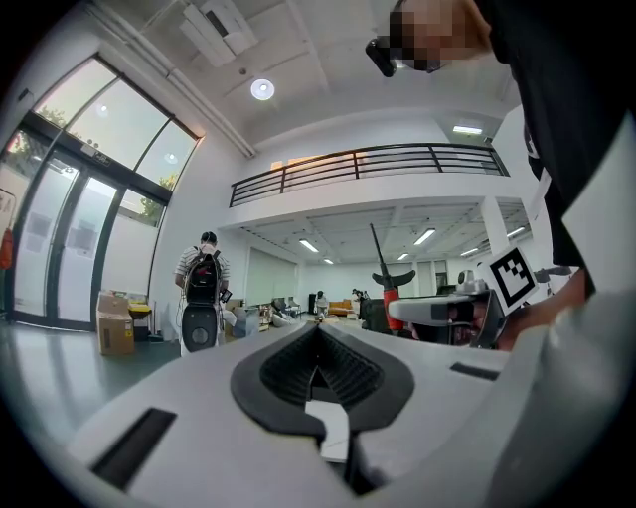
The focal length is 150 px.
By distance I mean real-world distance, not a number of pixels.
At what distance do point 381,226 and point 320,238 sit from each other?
5.453 ft

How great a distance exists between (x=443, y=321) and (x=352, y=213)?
9.705 feet

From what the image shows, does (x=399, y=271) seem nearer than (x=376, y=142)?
No

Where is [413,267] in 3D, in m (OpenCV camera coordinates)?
(4.324, 0.671, 5.963)

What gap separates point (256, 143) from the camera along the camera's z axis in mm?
3419

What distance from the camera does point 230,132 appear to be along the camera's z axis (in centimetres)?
290.7

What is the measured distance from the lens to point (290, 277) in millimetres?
6367

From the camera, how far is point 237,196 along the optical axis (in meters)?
3.352

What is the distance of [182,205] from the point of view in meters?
2.277

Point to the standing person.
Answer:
(186, 261)

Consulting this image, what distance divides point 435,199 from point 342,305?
5.467 m

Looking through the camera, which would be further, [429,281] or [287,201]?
[429,281]

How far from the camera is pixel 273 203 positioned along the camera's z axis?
2.648 m

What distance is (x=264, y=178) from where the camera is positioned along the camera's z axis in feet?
10.406

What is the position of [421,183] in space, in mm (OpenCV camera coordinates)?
(1600, -1056, 1886)

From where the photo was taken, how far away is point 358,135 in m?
2.738

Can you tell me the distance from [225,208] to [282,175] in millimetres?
1627

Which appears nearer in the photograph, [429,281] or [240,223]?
[240,223]
